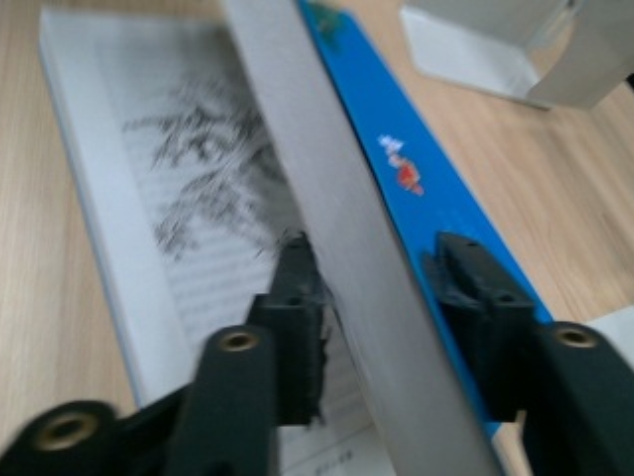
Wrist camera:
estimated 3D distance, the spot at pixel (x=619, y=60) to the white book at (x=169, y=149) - 31 cm
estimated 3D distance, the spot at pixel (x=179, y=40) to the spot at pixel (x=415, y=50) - 18 cm
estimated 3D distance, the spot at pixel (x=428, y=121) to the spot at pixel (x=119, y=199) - 20 cm
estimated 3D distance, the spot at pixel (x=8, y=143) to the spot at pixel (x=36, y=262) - 6 cm
